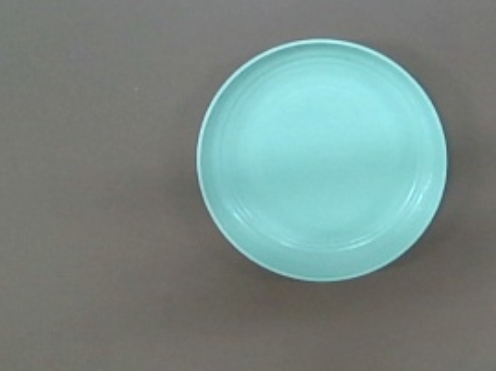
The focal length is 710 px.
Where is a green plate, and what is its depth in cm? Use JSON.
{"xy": [320, 153], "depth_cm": 58.5}
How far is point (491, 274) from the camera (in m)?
0.617
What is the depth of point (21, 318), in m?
0.618
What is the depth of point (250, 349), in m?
0.629
